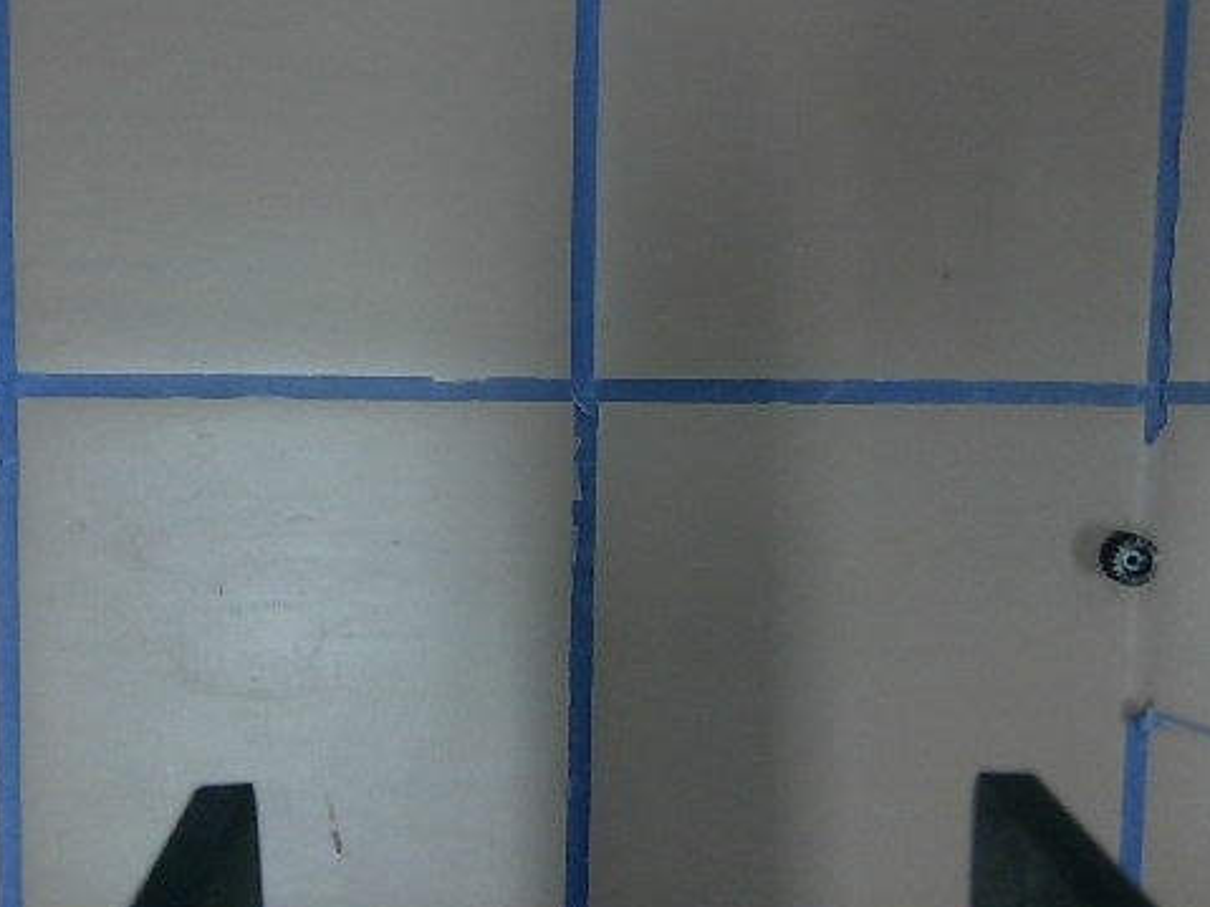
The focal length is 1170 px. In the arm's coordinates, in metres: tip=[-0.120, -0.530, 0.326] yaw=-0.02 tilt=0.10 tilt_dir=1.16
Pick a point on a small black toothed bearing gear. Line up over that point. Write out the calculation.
Small black toothed bearing gear: pixel (1125, 554)
Spot straight below the gripper: (524, 503)
Offset right in the image ~ 0.252 m
Offset up in the image ~ -0.028 m
Image right, in the arm's axes = (cos(yaw), sin(yaw)) = (cos(-0.02), sin(-0.02)) = (1.000, -0.020)
Image up, in the arm's axes = (-sin(yaw), cos(yaw)) = (0.020, 1.000)
Move = offset right * image right + offset up * image up = 0.252 * (1.000, -0.020) + (-0.028) * (0.020, 1.000) = (0.251, -0.033) m
Goal = tip + move = (-0.120, -0.530) + (0.251, -0.033) = (0.131, -0.563) m
Distance to move = sqrt(0.251**2 + (-0.033)**2) = 0.253 m
Lined up before moving (within 0.02 m)? 0.253 >= 0.02, so no
